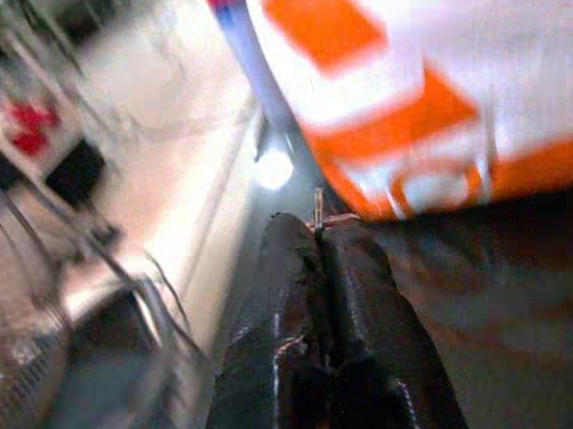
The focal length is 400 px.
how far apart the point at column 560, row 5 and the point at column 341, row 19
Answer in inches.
about 3.7 inches

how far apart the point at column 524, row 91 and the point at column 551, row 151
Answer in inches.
about 1.7 inches

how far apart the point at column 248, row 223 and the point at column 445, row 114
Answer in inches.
about 8.8 inches

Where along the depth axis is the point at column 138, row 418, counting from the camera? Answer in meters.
about 0.457 meters

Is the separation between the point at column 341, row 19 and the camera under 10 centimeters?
nope

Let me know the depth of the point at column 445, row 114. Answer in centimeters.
about 21.1 centimeters

